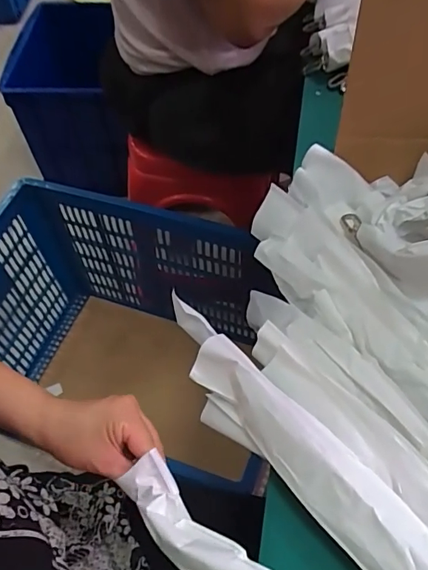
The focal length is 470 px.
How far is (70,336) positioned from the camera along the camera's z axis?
1.319 metres

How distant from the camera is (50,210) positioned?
113.6 centimetres

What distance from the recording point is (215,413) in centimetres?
39.5

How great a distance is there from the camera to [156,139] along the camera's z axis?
959 mm

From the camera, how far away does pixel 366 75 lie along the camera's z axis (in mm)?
465

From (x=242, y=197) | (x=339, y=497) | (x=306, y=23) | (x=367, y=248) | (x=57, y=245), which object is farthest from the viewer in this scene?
(x=57, y=245)

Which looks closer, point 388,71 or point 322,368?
point 322,368

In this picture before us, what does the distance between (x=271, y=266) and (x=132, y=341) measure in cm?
89.2

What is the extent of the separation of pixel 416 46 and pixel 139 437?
1.320ft

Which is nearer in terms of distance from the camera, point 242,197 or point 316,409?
point 316,409

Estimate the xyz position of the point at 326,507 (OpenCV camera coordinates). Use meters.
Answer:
(0.080, 0.159, 0.315)

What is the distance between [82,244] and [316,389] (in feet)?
3.116

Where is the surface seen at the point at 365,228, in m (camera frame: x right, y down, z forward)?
(0.133, -0.045, 0.433)

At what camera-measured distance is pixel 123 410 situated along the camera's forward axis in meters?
0.356

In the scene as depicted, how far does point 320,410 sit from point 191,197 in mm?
737

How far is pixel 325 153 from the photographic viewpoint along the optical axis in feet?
1.713

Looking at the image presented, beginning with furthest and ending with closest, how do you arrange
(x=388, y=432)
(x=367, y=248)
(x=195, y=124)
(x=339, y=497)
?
(x=195, y=124) → (x=367, y=248) → (x=388, y=432) → (x=339, y=497)

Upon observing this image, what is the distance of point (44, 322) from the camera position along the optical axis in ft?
4.258

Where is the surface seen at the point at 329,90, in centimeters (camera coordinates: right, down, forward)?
(15.5, -25.6, 69.6)

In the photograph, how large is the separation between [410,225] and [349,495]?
0.788 feet

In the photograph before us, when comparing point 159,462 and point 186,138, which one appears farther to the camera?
point 186,138

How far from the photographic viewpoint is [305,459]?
13.00 inches

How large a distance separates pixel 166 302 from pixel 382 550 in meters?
1.052
